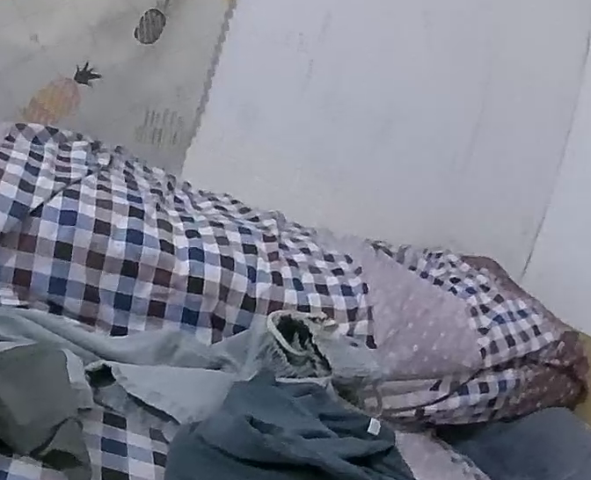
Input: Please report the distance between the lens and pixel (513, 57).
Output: 1.52 meters.
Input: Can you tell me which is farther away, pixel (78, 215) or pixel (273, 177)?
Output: Pixel (273, 177).
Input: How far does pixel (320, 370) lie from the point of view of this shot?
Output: 0.67 meters.
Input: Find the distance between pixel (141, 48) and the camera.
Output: 1.14 meters.
